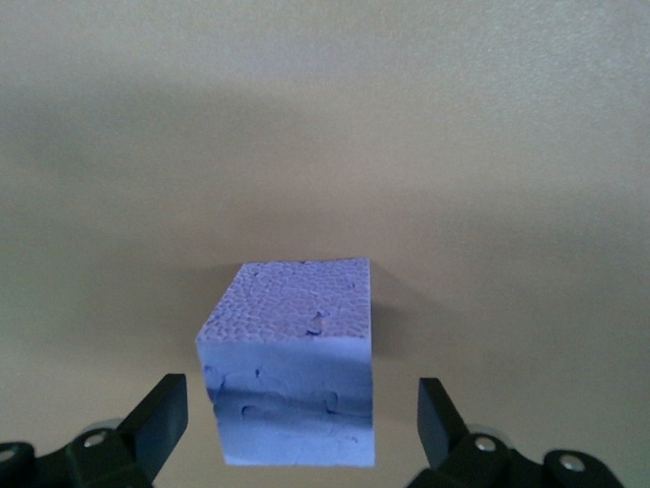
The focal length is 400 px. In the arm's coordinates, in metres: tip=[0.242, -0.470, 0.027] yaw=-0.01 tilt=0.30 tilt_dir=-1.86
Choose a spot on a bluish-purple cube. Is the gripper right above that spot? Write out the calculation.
Bluish-purple cube: pixel (288, 375)
Going straight down, the gripper lands at: (303, 397)
Error right in the image ~ 0.001 m
Error up in the image ~ 0.032 m
Image right, in the arm's axes = (cos(yaw), sin(yaw)) = (cos(-0.01), sin(-0.01)) = (1.000, -0.010)
Image up, in the arm's axes = (-sin(yaw), cos(yaw)) = (0.010, 1.000)
Move = error right * image right + error up * image up = 0.001 * (1.000, -0.010) + 0.032 * (0.010, 1.000) = (0.001, 0.032) m
Goal = tip + move = (0.242, -0.470) + (0.001, 0.032) = (0.243, -0.438) m
Length of the move = sqrt(0.001**2 + 0.032**2) = 0.032 m
Lined up (within 0.02 m)? 0.032 >= 0.02, so no
